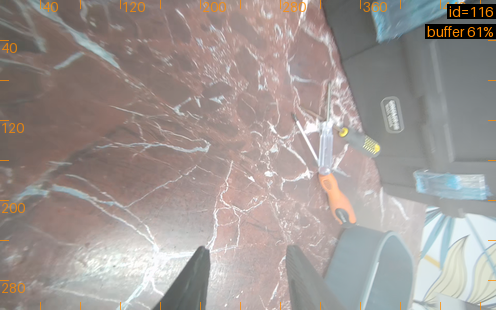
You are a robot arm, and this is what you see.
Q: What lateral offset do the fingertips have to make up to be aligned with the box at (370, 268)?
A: 171 mm to the right.
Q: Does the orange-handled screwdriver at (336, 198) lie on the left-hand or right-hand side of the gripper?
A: Right.
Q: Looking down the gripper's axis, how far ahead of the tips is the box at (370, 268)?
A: Approximately 86 mm.
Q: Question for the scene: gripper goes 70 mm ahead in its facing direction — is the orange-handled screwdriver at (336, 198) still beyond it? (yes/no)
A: Yes.
